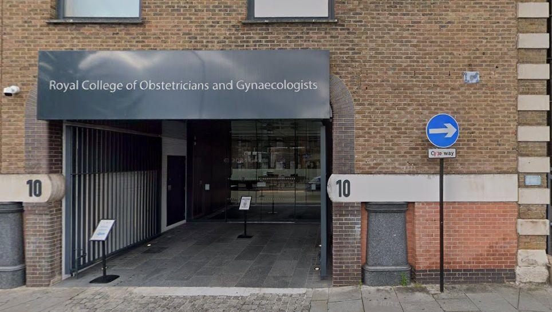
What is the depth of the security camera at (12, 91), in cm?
600.4
